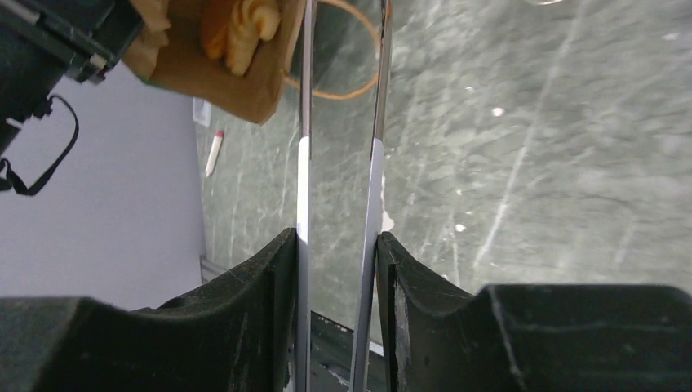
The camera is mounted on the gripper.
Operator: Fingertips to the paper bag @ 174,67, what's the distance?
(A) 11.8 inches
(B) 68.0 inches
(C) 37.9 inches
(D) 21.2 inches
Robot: (A)
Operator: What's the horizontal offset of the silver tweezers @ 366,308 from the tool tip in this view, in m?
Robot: Right 0.011 meters.
